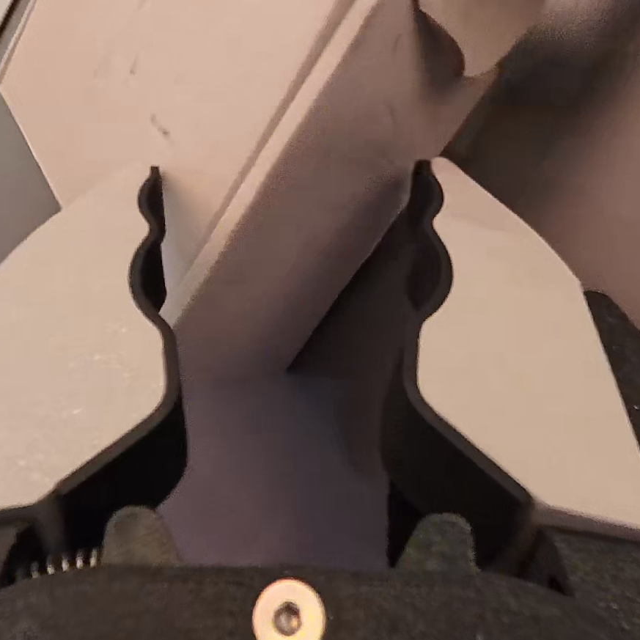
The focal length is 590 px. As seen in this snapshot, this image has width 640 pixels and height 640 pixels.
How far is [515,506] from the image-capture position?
68mm

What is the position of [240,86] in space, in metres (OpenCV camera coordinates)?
(-0.017, -0.049, 0.115)

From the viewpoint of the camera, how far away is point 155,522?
64mm

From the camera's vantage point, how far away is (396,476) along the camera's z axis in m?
0.083

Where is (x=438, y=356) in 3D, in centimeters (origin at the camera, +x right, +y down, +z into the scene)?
(1.6, 0.4, 8.2)

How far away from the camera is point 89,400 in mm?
74

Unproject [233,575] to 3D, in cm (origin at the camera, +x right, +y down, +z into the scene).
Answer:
(-0.8, 2.2, 5.8)

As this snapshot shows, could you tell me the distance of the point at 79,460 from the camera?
0.225 feet

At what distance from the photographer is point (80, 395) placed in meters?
0.075

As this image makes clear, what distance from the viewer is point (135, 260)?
0.093 meters

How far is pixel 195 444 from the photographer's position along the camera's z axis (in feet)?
0.643

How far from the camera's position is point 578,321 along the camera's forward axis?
88mm
